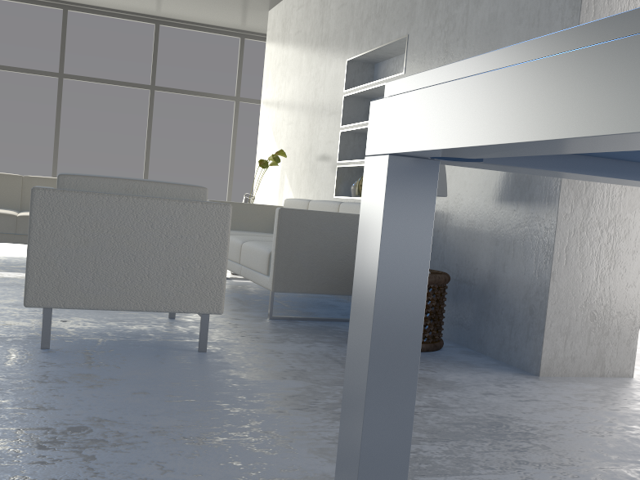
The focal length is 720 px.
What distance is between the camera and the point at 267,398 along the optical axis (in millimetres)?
2266

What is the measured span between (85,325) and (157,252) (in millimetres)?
673

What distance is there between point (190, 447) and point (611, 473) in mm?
1078

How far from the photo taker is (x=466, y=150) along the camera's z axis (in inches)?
43.4

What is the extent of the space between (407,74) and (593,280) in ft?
5.90

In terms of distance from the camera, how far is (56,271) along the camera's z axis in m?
2.61

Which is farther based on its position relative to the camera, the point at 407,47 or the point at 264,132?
the point at 264,132

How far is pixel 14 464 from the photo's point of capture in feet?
5.04

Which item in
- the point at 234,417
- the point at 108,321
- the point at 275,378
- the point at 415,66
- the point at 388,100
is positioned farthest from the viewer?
the point at 415,66

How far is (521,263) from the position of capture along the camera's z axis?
3.18m

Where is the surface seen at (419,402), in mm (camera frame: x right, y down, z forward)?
(328, 537, 2403)

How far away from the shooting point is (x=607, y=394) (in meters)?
2.81

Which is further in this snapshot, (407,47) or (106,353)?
(407,47)

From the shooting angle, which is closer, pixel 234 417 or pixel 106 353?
pixel 234 417

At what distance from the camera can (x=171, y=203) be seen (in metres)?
2.74

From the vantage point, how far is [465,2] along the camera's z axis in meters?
3.76

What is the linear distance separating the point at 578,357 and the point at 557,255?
1.48 ft

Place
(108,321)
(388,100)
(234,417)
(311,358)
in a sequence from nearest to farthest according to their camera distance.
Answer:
(388,100), (234,417), (311,358), (108,321)

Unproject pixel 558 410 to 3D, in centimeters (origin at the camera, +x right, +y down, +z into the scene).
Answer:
(81, 58, 249)

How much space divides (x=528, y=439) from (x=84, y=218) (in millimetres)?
1686

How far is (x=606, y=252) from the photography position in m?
3.09

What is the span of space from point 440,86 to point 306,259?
2.70 m

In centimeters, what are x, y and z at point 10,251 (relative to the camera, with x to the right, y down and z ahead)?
(-264, 10, 606)
